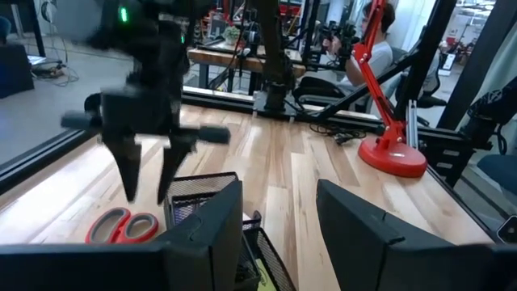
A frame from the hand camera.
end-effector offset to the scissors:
left: 192 mm / down: 152 mm / forward: 174 mm
